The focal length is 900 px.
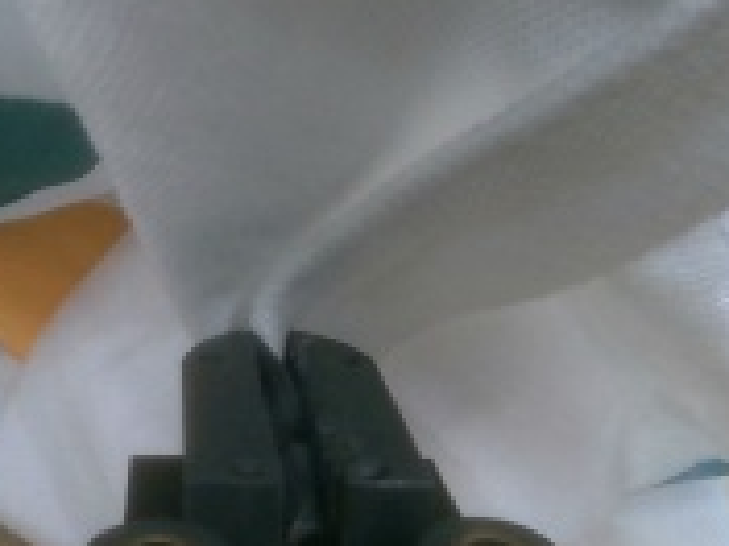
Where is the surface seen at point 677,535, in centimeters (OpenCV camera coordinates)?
(5.5, 4.8, 17.2)

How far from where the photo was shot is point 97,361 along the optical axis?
0.455 ft

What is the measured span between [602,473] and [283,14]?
0.10 m

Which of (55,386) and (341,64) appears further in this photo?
(55,386)

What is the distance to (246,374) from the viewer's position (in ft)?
0.31

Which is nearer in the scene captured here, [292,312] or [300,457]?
[300,457]

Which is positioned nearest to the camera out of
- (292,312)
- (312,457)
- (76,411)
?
(312,457)

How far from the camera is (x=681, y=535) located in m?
0.17

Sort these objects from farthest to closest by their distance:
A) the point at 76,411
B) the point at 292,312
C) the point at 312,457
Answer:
the point at 76,411 > the point at 292,312 > the point at 312,457

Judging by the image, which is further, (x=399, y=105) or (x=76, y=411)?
(x=76, y=411)

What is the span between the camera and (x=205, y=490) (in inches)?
2.92

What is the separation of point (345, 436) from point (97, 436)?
67 millimetres

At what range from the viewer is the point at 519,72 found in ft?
0.31

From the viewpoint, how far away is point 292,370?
0.330 feet

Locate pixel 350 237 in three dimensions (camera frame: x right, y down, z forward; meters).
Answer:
(-0.002, -0.004, 0.102)

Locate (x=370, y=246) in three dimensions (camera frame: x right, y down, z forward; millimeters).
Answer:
(0, -3, 103)

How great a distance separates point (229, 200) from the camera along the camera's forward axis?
0.335 feet

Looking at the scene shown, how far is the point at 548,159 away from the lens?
0.09 m

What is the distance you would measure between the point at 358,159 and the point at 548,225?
0.83 inches

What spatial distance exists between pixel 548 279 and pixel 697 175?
1.9 cm

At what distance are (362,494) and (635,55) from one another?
0.149ft

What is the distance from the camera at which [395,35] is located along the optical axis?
91 mm
